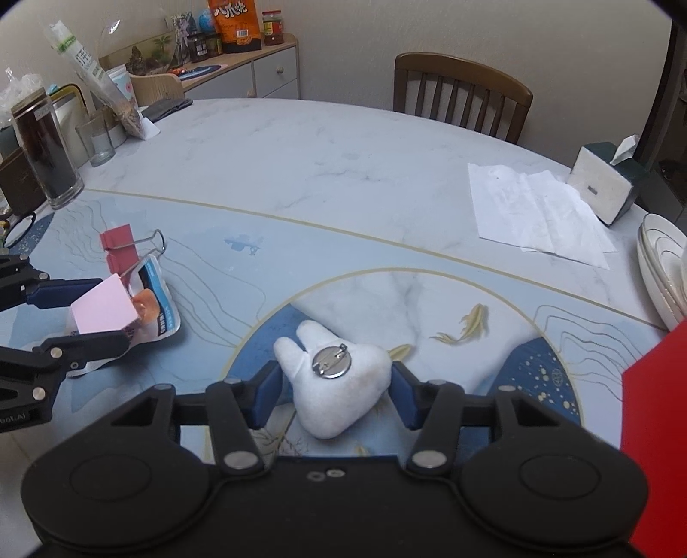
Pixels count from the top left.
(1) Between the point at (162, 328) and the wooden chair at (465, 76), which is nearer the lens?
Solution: Between the wooden chair at (465, 76) and the point at (162, 328), the lens is nearest to the point at (162, 328).
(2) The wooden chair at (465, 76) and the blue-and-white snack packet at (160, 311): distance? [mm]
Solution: As the crow flies, the wooden chair at (465, 76) to the blue-and-white snack packet at (160, 311) is 1049 millimetres.
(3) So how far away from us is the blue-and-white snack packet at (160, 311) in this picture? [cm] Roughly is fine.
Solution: Looking through the camera, the blue-and-white snack packet at (160, 311) is about 20 centimetres away.
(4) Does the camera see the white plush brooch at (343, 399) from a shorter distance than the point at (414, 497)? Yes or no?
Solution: no
